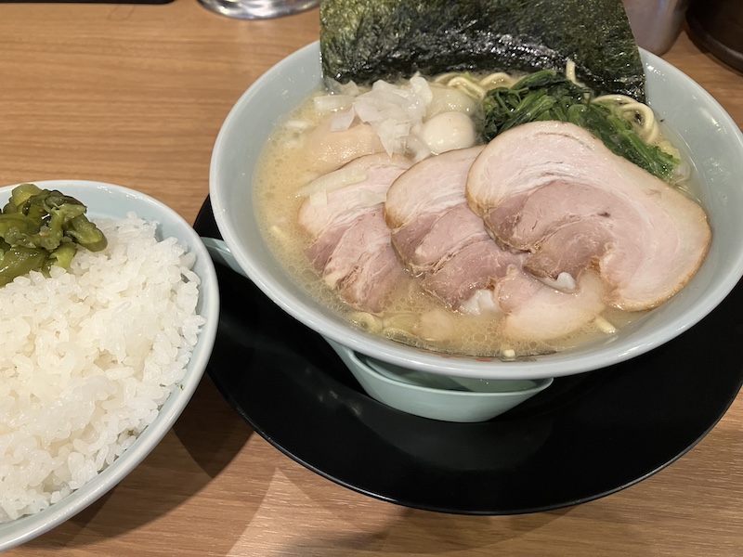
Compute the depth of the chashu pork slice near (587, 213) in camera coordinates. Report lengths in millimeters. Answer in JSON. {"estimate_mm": 282}
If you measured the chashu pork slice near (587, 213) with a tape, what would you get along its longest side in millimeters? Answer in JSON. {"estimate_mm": 93}
